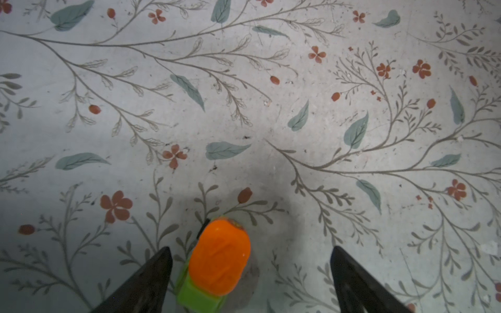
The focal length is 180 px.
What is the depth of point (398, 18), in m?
0.156
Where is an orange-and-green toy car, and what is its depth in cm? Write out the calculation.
Location: (209, 277)
Edges: (191, 255), (239, 279)
Span in the image = √((239 − 191)² + (279 − 255)²) = 54 px
Physical span ≈ 2.5 cm
Distance = focal length × physical span / span in the image = 180 × 2.5 / 54 = 8.3 cm
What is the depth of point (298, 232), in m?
0.120
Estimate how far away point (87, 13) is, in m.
0.130
